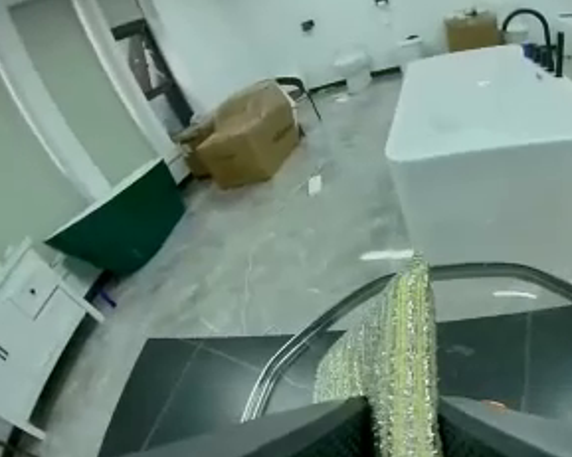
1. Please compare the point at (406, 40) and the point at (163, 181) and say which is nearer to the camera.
the point at (163, 181)
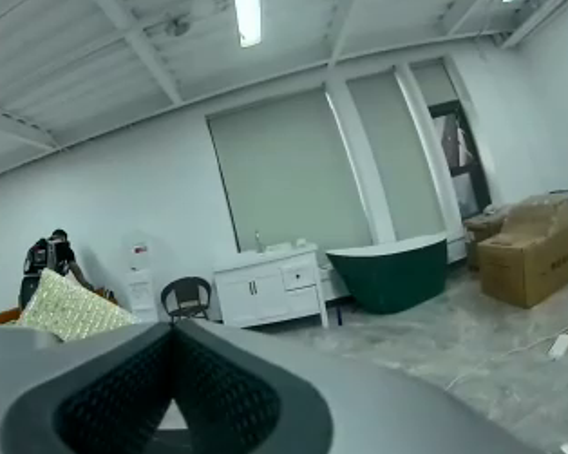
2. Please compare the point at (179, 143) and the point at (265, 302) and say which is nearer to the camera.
the point at (265, 302)
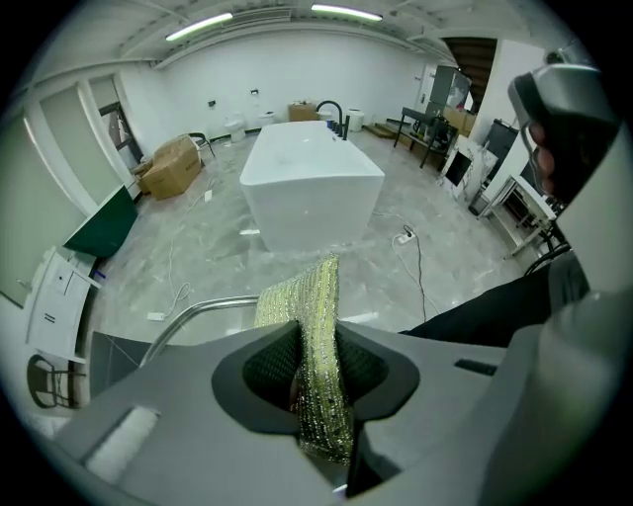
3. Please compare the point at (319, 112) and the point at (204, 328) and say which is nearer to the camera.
the point at (204, 328)
